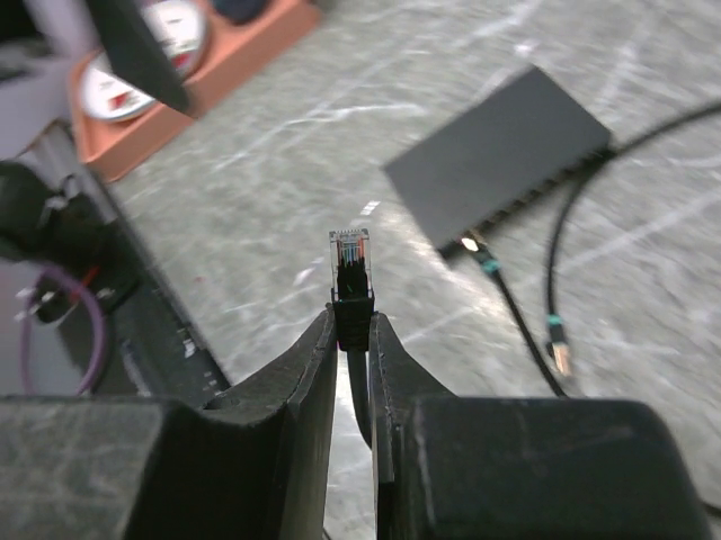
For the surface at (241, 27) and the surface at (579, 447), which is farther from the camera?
The surface at (241, 27)
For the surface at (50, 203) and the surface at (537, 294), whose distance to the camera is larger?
The surface at (50, 203)
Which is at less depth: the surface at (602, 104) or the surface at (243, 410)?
The surface at (243, 410)
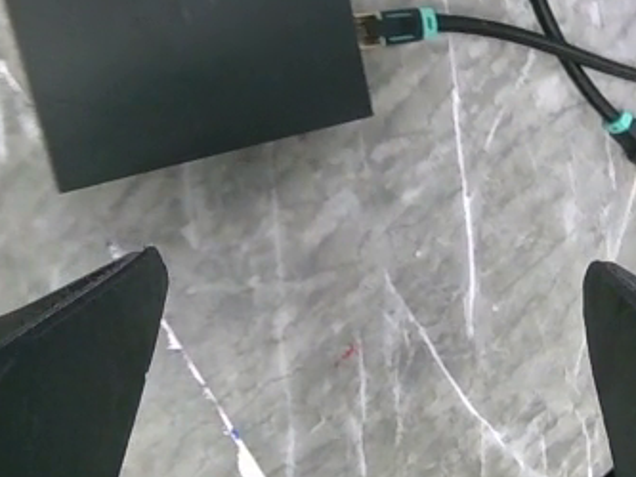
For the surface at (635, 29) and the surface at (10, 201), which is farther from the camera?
The surface at (635, 29)
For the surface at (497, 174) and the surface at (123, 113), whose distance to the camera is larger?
The surface at (497, 174)
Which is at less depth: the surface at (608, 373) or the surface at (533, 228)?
The surface at (608, 373)
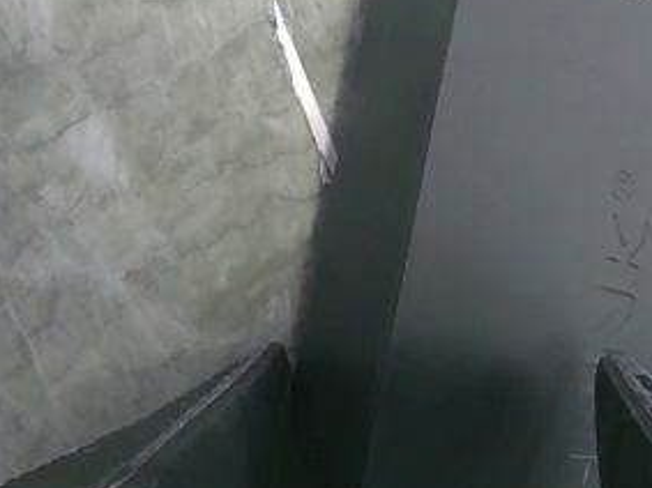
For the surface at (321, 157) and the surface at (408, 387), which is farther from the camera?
The surface at (321, 157)
